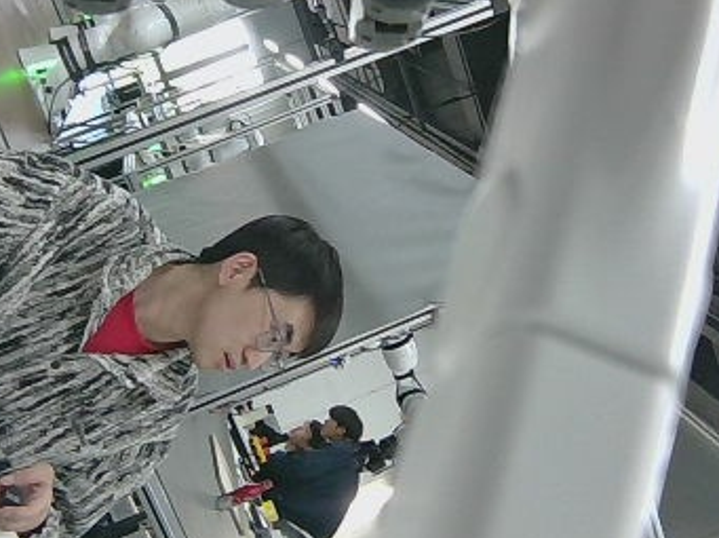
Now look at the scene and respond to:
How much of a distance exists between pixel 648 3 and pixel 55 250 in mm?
1259

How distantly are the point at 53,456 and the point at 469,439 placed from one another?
128.3 centimetres

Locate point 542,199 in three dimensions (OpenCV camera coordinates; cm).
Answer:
(1.7, -0.6, 8.9)

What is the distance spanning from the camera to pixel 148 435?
4.424 ft

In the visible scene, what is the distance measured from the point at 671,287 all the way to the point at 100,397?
1.278m

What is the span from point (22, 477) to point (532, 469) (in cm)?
118.2

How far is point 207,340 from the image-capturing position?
1.298 metres

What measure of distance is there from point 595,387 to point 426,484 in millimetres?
20

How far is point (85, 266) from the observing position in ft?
4.235

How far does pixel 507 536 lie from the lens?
0.088 m

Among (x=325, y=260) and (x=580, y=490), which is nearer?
(x=580, y=490)

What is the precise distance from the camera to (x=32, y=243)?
124.7 cm

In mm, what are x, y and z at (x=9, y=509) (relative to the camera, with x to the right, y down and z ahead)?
(-412, 283, 1145)

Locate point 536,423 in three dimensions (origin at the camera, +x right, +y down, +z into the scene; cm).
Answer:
(1.6, 1.4, 8.8)

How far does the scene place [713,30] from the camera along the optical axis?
3.36 inches

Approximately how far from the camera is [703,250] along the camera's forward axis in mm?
97

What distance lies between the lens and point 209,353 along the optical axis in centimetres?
130.9

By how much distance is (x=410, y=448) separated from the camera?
4.20 inches

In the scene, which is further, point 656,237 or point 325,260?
point 325,260
